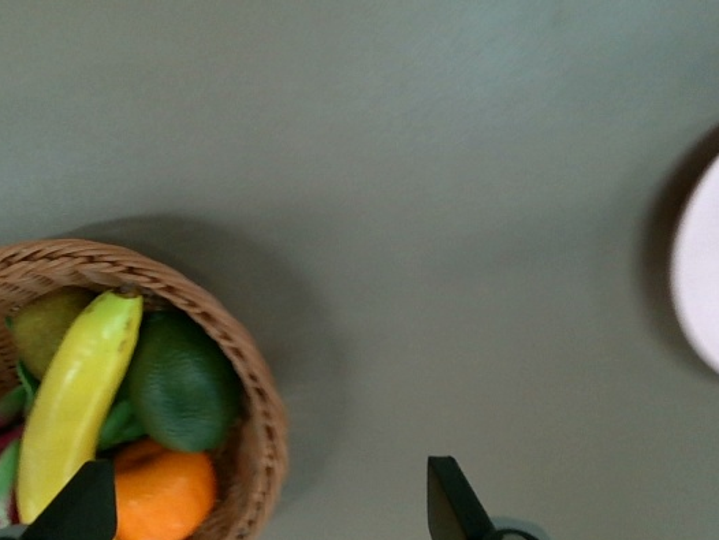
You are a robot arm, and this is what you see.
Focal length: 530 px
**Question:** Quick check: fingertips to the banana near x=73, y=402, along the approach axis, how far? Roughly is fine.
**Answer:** Close to 12 cm.

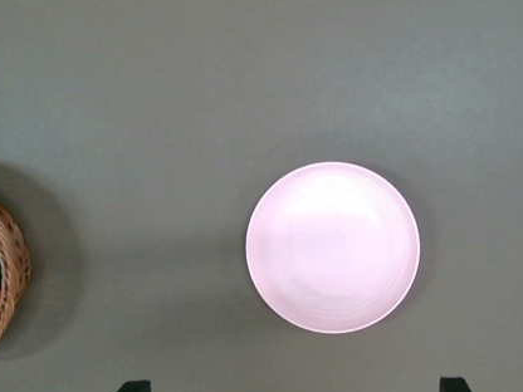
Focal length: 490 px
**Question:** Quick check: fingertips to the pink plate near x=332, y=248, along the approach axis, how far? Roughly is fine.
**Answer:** Close to 41 cm.

